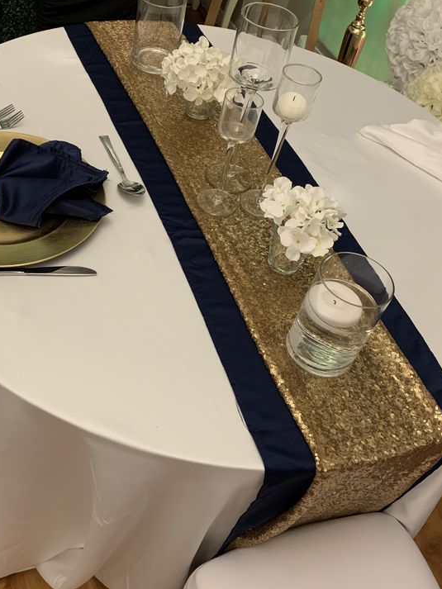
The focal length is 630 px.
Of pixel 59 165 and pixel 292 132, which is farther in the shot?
pixel 292 132

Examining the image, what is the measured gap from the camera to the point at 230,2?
2793 millimetres

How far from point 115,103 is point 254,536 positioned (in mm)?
843

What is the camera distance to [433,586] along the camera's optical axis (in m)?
0.99

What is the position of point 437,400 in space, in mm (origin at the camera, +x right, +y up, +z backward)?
(301, -147, -900)

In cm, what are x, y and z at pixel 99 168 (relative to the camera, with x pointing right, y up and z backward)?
(-21, 22, -108)

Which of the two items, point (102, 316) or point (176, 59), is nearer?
point (102, 316)

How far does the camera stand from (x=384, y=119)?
4.68 ft

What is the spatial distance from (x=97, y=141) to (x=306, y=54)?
0.70 meters

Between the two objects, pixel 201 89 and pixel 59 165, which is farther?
pixel 201 89

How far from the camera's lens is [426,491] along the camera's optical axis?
1.01 m

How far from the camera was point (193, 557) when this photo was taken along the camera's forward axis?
96cm

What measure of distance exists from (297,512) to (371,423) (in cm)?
16

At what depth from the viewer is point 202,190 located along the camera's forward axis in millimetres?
1110

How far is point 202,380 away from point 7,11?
8.40 ft

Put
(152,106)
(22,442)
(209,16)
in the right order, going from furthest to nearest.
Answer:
(209,16)
(152,106)
(22,442)

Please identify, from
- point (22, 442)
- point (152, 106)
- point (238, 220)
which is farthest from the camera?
point (152, 106)

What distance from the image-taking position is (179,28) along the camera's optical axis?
1.36 metres

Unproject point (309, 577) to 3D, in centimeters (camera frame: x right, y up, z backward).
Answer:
(13, -41, -93)

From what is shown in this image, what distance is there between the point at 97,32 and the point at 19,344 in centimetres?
91

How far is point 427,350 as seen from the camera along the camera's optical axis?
960 mm

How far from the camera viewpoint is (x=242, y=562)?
0.92 meters

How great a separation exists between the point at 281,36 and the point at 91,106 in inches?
15.8
